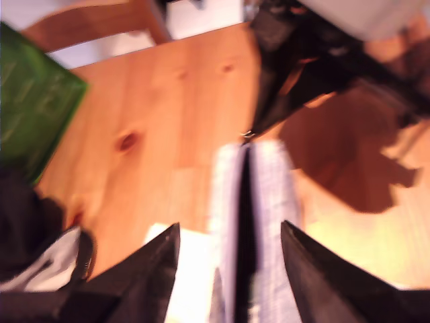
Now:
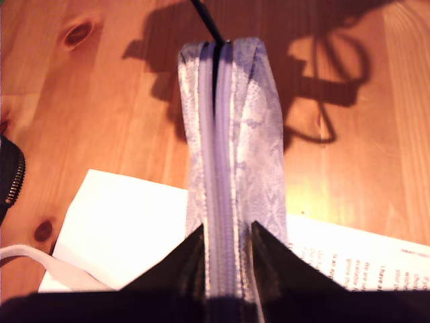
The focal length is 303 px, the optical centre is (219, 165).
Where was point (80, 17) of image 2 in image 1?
[128, 129]
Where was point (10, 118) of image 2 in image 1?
[84, 210]
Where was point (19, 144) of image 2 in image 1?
[91, 230]
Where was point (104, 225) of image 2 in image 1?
hidden
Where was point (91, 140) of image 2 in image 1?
[142, 223]
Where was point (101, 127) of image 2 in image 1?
[149, 212]
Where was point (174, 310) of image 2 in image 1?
on the gripper
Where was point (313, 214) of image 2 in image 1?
hidden
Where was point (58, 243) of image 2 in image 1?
hidden
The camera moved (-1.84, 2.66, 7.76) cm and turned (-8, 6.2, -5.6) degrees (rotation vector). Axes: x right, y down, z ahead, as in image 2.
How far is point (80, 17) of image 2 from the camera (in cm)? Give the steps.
Match in image 1: (128, 129)
Lens distortion: small
Without the rotation = (128, 129) rotated by (8, -6.2, 5.6) degrees = (94, 72)
Shift in y = 72 - 17 = 55 px
Pixels from centre = 72 - 165 = -93 px
Depth = (focal length * move down - pixels from centre * move ahead) / shift = (303 * 2.66 - (-93) * 7.76) / 55 = (805.98 - (-721.68)) / 55 = 1527.66 / 55 = 27.8 cm
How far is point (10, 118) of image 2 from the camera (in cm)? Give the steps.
Match in image 1: (84, 210)
Lens distortion: small
Without the rotation = (84, 210) rotated by (8, -6.2, 5.6) degrees = (42, 153)
Shift in y = 153 - 118 = 35 px
Pixels from centre = 153 - 165 = -12 px
Depth = (focal length * move down - pixels from centre * move ahead) / shift = (303 * 2.66 - (-12) * 7.76) / 35 = (805.98 - (-93.12)) / 35 = 899.1 / 35 = 25.7 cm
